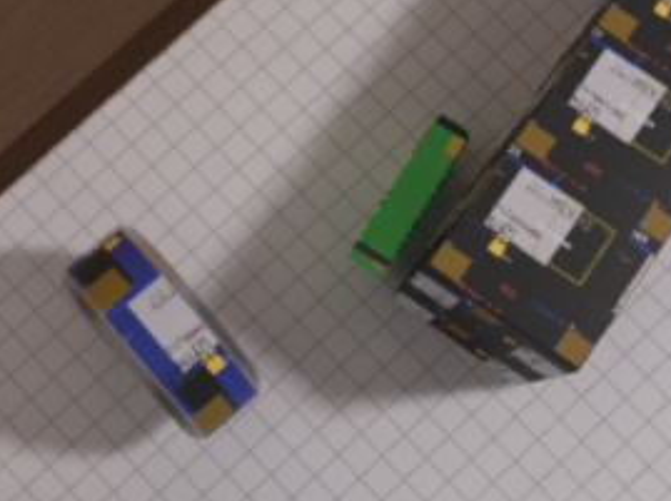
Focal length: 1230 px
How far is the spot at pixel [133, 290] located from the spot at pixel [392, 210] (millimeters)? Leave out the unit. 110
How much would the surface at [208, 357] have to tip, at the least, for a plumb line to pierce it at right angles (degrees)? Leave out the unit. 31
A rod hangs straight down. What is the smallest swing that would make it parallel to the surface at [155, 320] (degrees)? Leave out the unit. 90
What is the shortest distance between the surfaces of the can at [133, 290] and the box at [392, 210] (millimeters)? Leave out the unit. 64
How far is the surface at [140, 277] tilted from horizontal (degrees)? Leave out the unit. 21
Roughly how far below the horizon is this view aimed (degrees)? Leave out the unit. 79
